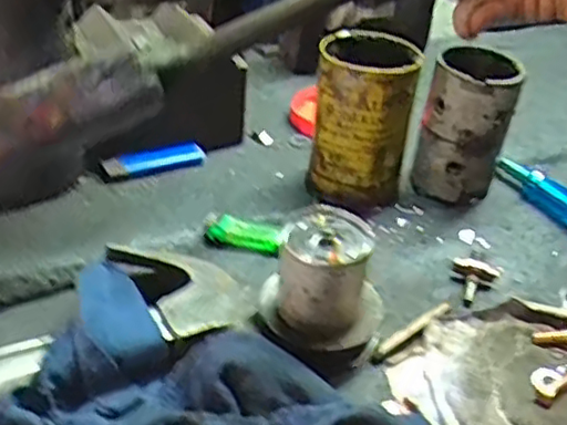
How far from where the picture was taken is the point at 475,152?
559 millimetres

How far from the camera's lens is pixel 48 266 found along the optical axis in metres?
0.490

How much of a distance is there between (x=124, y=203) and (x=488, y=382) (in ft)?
0.958

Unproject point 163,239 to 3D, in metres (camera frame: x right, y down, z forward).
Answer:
(-0.085, 0.019, 0.518)

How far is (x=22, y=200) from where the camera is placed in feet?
1.743

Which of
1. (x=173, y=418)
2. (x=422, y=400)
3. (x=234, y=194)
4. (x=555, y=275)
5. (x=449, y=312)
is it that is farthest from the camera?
(x=234, y=194)

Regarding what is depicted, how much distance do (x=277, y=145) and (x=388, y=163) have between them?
125 millimetres

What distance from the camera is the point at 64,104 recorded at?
0.697ft

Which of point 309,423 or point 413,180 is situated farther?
point 413,180

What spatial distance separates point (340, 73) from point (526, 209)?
19.8 cm

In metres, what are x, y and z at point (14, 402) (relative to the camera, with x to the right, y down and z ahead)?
(-0.135, 0.096, 0.373)

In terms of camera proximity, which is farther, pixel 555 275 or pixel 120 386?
pixel 555 275

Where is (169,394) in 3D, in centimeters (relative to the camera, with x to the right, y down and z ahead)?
(-6.2, 9.9, 40.1)

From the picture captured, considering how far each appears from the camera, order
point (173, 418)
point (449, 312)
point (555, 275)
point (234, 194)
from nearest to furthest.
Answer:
point (173, 418) < point (449, 312) < point (555, 275) < point (234, 194)

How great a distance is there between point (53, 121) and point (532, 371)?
32.3 centimetres

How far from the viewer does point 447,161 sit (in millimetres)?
564

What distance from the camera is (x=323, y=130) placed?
1.777ft

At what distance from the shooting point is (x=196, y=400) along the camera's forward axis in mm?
392

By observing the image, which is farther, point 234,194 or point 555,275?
point 234,194

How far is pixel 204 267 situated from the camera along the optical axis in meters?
0.451

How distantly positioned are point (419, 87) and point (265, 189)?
0.470 feet

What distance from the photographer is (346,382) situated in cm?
42.4

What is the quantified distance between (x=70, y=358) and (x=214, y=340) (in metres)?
0.076
